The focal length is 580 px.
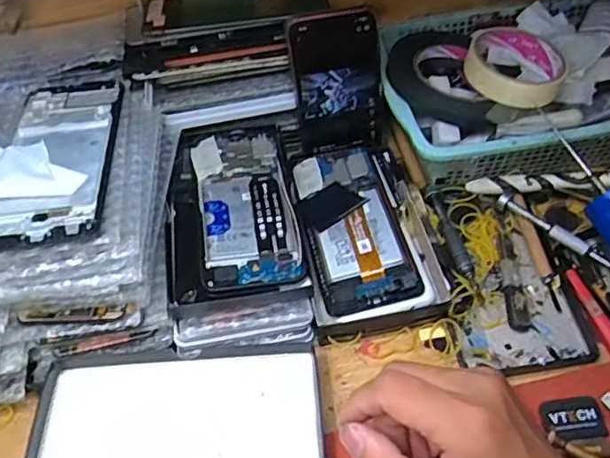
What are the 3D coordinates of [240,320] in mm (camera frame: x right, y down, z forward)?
(-44, 64, 414)

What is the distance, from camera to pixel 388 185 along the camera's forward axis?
493 mm

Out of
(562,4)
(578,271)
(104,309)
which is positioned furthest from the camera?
(562,4)

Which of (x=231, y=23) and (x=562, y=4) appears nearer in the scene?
(x=231, y=23)

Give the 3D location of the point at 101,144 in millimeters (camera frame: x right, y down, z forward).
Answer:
(-139, -58, 404)

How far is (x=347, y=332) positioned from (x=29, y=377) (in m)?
0.22

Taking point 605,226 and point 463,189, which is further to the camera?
point 463,189

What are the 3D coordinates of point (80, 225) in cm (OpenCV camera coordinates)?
(-13.5, -0.3, 35.9)

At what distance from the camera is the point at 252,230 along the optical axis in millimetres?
444

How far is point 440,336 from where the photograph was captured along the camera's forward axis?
1.408 ft

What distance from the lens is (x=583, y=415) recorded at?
37.6 centimetres

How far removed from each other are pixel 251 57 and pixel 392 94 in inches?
4.86

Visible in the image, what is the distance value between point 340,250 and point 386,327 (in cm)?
6.7

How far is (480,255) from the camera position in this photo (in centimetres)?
45.7

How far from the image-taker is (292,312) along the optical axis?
16.42 inches

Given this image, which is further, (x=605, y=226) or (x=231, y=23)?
(x=231, y=23)

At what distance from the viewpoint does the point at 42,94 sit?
44.5cm

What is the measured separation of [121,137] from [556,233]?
33.7 centimetres

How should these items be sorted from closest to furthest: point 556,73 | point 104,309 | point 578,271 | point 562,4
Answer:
point 104,309 → point 578,271 → point 556,73 → point 562,4

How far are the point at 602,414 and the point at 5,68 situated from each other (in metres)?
0.50

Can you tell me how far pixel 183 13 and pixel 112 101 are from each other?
4.09 inches

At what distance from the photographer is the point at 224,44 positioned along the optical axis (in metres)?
0.47

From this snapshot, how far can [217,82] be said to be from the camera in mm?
498
